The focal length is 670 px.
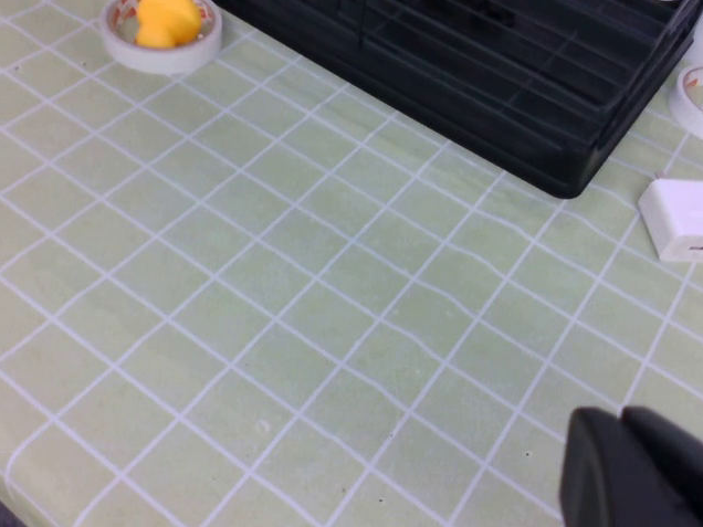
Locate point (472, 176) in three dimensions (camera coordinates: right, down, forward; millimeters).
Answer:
(88, -63, 489)

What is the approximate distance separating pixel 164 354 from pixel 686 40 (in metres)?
0.519

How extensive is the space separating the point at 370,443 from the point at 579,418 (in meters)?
0.257

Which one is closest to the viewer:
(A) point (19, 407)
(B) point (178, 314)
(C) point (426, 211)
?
(A) point (19, 407)

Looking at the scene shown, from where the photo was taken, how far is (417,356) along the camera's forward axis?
392mm

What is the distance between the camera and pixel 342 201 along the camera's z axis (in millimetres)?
459

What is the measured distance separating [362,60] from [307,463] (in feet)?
1.036

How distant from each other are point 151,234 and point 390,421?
189 mm

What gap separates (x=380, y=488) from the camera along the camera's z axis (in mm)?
342

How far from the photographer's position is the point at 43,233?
41.4 cm

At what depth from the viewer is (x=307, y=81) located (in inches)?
20.91

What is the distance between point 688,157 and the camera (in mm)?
531

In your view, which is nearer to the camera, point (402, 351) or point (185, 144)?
point (402, 351)

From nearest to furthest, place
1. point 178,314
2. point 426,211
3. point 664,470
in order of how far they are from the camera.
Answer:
point 664,470 → point 178,314 → point 426,211

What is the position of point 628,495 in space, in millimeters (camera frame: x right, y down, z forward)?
(36, 30, 87)

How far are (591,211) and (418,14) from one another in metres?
0.208

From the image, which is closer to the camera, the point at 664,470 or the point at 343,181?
the point at 664,470

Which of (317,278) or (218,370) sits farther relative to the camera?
(317,278)

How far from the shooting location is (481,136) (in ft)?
1.626

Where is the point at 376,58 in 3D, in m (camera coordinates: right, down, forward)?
(0.019, -0.156, 0.515)

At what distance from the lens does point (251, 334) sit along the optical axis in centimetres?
38.8

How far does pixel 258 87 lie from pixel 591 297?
0.288 m

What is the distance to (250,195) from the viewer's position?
45.3cm
